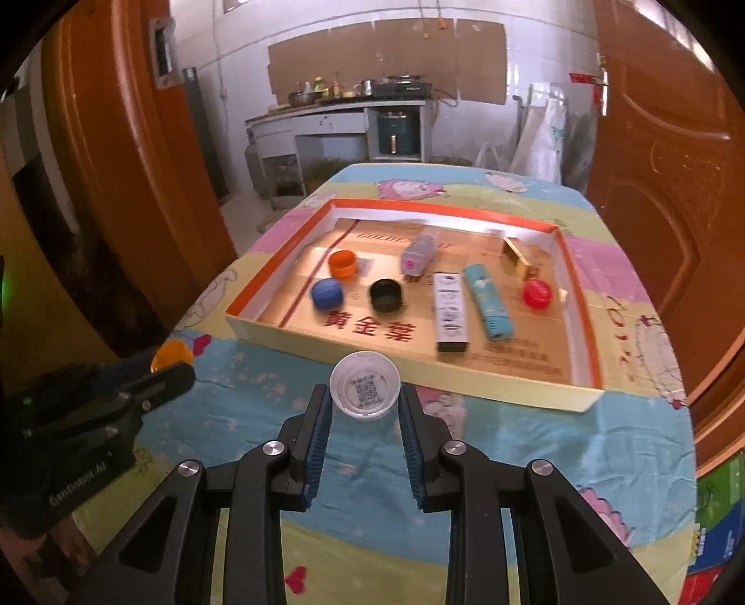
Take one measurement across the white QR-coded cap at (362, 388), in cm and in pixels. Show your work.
True size ≈ 2.9 cm
Edge pixels: (349, 415), (380, 354)
Size in pixels = √((380 - 349)² + (415 - 354)²) = 68 px
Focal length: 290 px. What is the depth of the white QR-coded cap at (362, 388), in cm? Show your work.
Depth = focal length · true size / size in pixels = 290 · 2.9 / 68 = 12.4 cm
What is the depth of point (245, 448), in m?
0.173
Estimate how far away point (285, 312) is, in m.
0.261
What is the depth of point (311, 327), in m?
0.245
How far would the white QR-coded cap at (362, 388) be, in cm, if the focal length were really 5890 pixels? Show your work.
Depth = focal length · true size / size in pixels = 5890 · 2.9 / 68 = 251.2 cm
